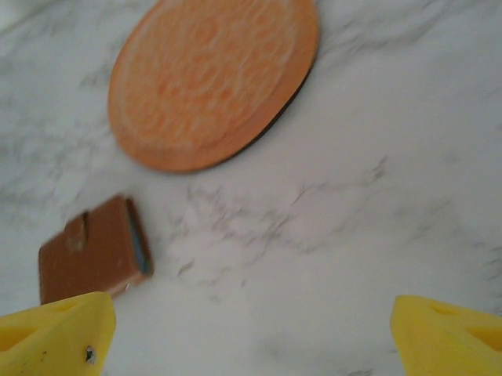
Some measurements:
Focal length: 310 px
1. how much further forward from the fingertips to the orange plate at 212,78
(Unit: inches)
about 8.2 inches
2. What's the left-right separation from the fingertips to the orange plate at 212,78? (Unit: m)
left: 0.036 meters
